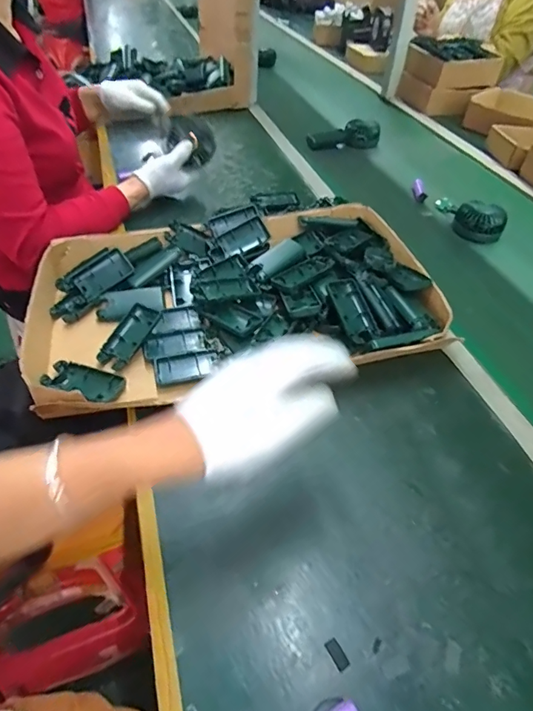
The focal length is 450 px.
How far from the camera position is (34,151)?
2.349ft

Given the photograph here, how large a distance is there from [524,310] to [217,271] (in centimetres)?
52.3

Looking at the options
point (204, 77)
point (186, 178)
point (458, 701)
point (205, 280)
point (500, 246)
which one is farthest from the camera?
point (204, 77)

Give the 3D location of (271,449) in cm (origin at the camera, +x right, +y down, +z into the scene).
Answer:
(0.4, 7.1, 33.7)

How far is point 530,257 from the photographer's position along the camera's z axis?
87.3 centimetres

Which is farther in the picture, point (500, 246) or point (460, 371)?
point (500, 246)

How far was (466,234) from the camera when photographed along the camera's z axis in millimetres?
807

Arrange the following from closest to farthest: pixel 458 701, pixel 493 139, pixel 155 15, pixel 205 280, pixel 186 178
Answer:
pixel 458 701, pixel 205 280, pixel 186 178, pixel 493 139, pixel 155 15

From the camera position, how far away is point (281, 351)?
0.37 m

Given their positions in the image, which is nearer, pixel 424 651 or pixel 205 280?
pixel 424 651

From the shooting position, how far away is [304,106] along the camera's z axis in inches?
57.41

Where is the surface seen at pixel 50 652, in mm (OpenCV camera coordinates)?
(-344, 473, 715)

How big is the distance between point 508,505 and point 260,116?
1.17 meters

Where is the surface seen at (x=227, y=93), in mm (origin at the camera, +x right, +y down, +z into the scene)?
(-101, -680, 1167)

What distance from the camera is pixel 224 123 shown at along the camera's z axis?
113.9 centimetres

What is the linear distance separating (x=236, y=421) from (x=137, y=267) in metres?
0.40

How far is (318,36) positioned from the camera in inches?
70.90

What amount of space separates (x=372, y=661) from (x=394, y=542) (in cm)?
9.9

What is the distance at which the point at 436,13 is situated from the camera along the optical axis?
157.9cm

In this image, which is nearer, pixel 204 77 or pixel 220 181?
pixel 220 181

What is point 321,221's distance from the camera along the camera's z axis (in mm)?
728

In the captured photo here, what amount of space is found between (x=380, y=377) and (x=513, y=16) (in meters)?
1.56

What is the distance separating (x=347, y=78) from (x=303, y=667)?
5.299 feet
